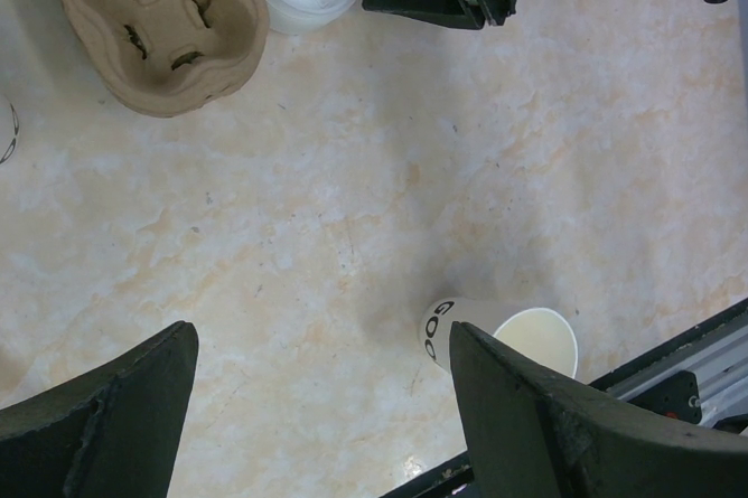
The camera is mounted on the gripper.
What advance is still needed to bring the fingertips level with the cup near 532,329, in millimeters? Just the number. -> 128
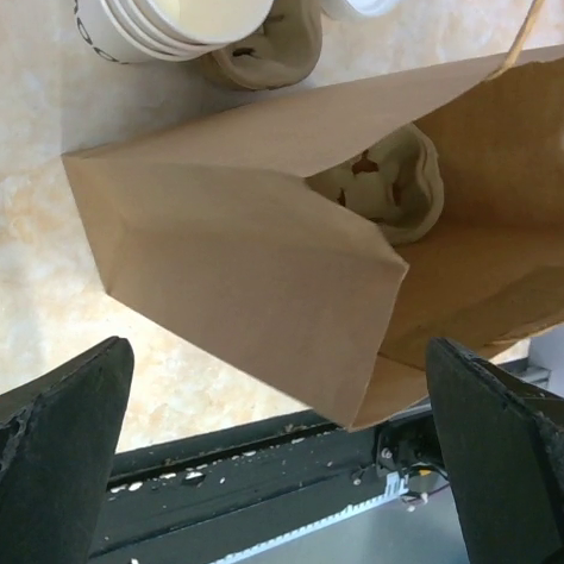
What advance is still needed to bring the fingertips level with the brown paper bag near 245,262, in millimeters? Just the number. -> 74
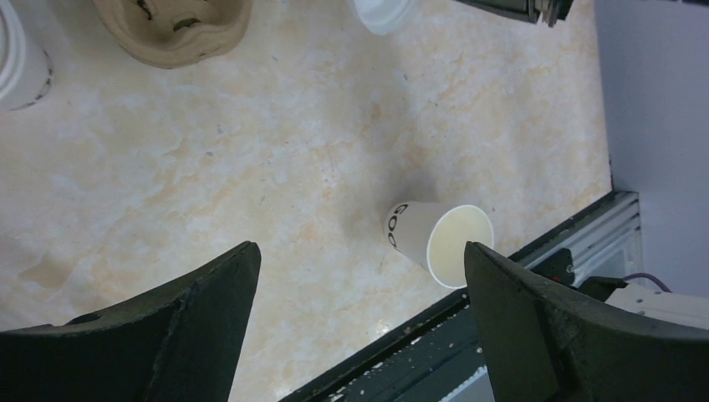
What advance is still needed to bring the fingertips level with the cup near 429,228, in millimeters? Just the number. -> 128
